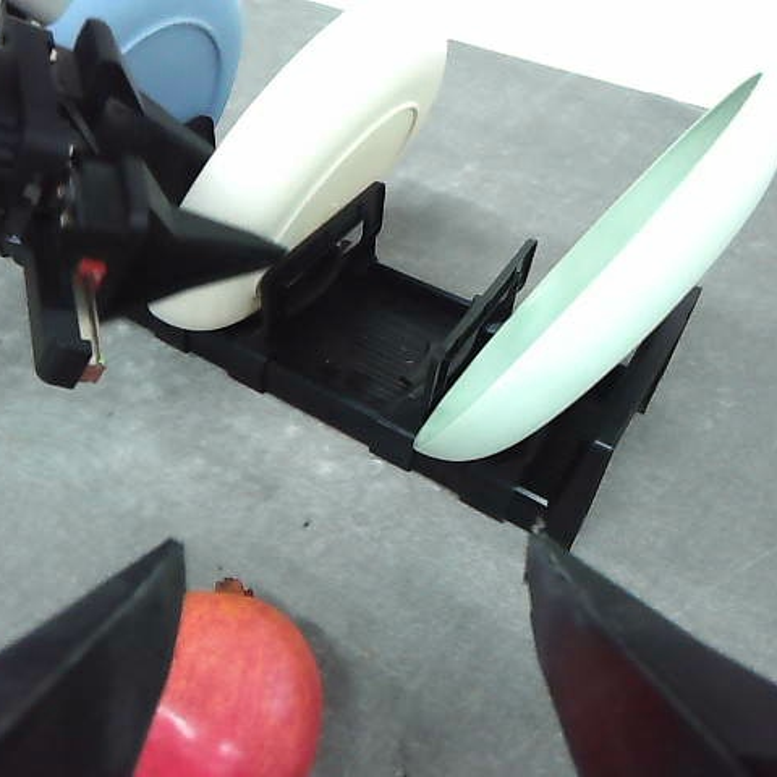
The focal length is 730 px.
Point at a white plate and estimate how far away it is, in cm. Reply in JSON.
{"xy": [649, 250], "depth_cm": 21.4}
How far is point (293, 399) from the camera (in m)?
0.384
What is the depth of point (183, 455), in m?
0.365
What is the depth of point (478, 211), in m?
0.517
